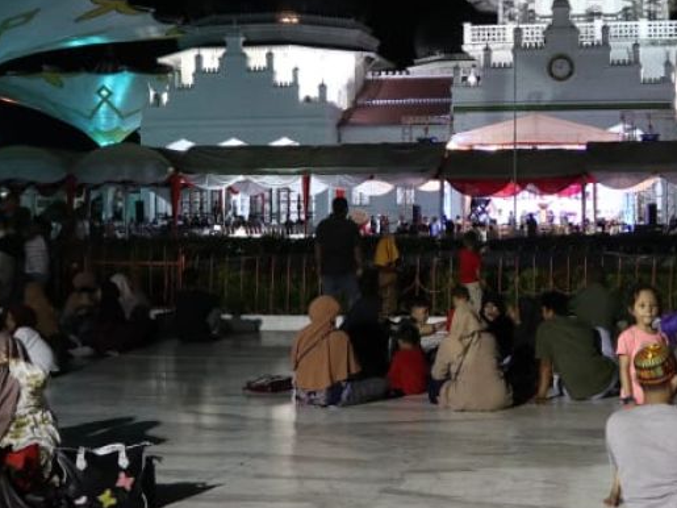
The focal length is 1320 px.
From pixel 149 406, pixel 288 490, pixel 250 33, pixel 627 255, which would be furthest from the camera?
pixel 250 33

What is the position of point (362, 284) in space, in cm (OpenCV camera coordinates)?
(21, 27, 1181)

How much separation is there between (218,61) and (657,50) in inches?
507

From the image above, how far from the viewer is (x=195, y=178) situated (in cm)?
2583

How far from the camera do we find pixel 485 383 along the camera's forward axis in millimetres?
9404

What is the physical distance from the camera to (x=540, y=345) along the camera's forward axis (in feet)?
31.5

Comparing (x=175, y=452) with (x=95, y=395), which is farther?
(x=95, y=395)

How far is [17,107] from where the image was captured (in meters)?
57.6

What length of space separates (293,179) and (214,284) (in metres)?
11.4

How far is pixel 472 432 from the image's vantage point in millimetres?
8540

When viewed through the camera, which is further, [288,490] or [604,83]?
[604,83]

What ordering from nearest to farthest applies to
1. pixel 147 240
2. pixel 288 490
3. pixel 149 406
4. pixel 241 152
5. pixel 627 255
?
pixel 288 490 → pixel 149 406 → pixel 627 255 → pixel 147 240 → pixel 241 152

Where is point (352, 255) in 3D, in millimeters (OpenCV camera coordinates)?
(135, 16, 12008)

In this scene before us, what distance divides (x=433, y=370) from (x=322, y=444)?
1.78 metres

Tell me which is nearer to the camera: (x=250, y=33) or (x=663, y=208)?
(x=663, y=208)

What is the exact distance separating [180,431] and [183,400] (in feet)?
4.63

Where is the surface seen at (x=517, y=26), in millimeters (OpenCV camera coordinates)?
(4988, -6360, 36532)

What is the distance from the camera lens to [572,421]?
885cm

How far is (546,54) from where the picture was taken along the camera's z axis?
34.5 meters

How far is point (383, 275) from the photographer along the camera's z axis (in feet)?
47.2

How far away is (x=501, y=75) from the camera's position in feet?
115

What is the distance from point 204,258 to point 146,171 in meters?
6.84

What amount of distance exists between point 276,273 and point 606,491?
9848 millimetres
